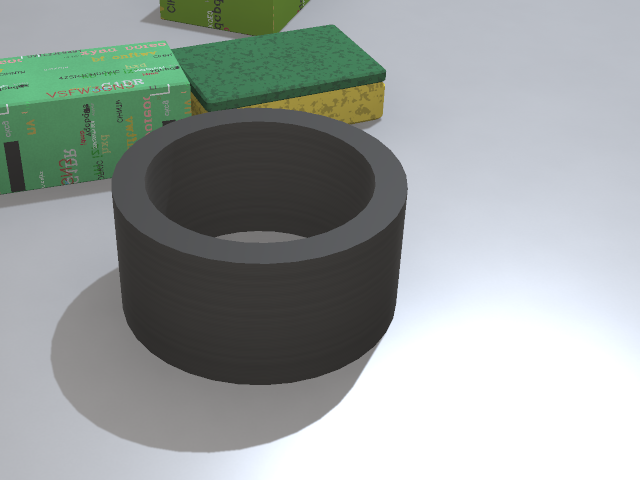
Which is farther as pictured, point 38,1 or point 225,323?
point 38,1

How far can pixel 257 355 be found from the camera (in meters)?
0.319

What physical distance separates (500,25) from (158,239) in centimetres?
32.6

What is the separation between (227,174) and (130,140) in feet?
0.195

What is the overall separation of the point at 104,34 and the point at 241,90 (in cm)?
13.8

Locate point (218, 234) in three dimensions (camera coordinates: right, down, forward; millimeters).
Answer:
(-39, -2, 392)

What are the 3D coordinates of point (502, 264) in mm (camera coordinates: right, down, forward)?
(69, 9, 384)

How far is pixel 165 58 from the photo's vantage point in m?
0.428

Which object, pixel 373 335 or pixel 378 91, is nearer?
pixel 373 335

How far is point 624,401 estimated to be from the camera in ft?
1.069

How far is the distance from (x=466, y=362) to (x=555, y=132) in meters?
0.171

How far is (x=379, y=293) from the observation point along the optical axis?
13.02 inches

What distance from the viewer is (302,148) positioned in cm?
37.3

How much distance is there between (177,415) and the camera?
0.314 meters

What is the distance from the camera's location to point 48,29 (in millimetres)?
544

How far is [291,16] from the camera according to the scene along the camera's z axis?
56.4 cm

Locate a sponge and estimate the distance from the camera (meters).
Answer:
(286, 74), 0.452 meters

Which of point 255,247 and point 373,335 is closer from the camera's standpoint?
point 255,247
